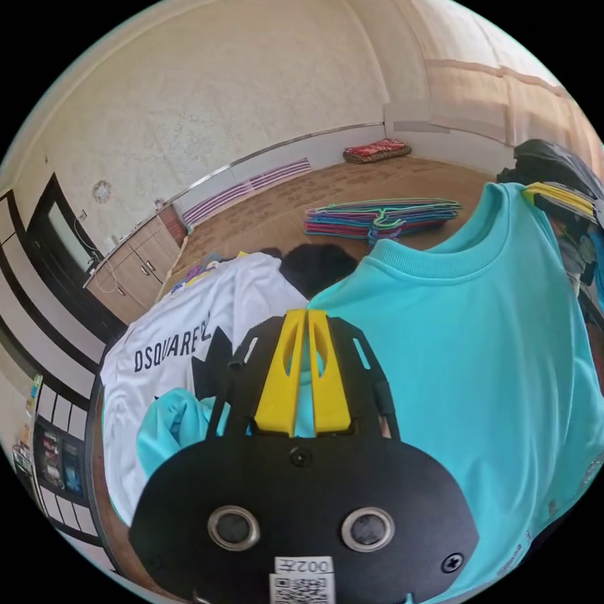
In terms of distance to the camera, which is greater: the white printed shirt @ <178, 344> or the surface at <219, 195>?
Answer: surface at <219, 195>
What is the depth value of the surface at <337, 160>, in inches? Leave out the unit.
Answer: 74.9
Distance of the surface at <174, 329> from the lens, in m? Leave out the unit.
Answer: 0.489
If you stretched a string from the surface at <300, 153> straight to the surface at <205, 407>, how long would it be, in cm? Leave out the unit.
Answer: 243.8
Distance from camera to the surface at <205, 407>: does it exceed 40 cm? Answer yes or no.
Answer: No.
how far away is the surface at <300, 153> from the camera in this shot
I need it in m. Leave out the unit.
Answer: 1.795
